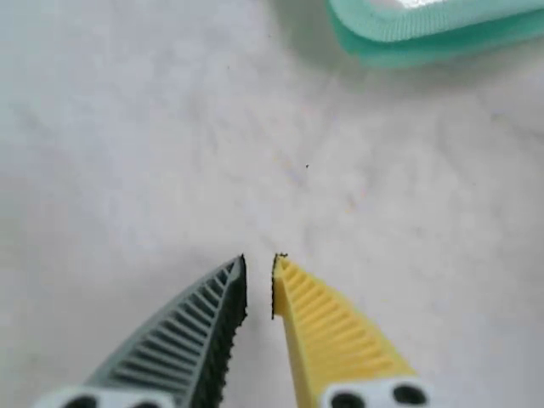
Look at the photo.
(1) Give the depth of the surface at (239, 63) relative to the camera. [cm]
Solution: 17.5cm.
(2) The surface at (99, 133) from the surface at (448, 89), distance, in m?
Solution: 0.155m.
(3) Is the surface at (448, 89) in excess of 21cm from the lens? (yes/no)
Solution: No.
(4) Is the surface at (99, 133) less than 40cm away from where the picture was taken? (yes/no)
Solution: Yes.
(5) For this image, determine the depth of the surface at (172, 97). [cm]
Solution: 17.7cm.
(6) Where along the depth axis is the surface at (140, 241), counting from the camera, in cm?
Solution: 16.7cm.
